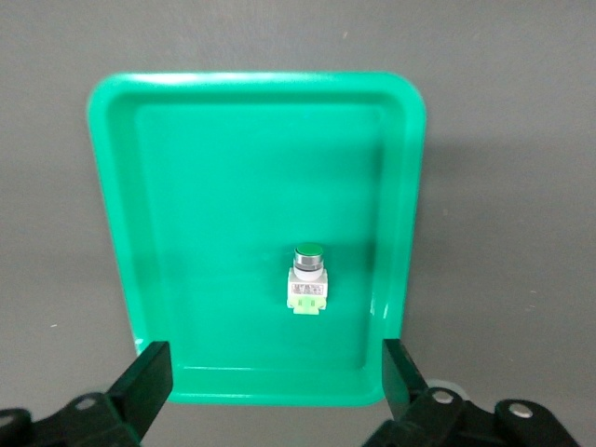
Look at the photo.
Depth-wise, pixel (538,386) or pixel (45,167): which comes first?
The nearer one is pixel (45,167).
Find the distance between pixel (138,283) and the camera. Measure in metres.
Roughly 0.339 m from the viewpoint.
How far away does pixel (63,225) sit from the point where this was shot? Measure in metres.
0.344 m.
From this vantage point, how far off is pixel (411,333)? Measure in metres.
Close to 0.382 m.
